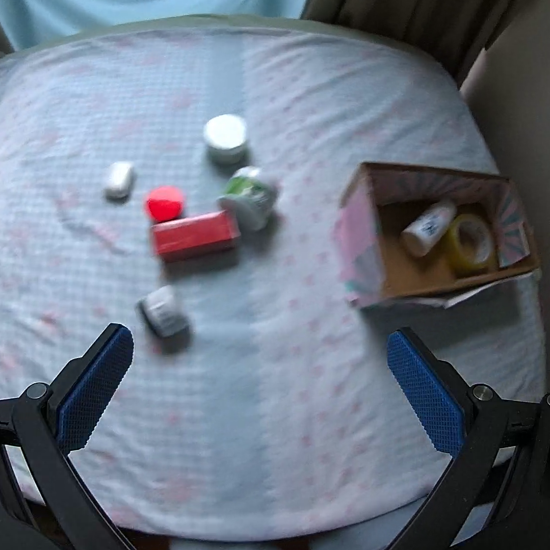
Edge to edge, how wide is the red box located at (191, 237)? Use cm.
I'd put it at 4.9 centimetres.

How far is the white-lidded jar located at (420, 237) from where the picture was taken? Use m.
The depth is 0.388 metres.

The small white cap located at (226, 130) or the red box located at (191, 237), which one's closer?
That would be the red box.

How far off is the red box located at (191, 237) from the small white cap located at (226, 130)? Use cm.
Best guess: 17.6 centimetres.

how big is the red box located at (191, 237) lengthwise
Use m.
I'd put the red box located at (191, 237) at 0.108 metres.

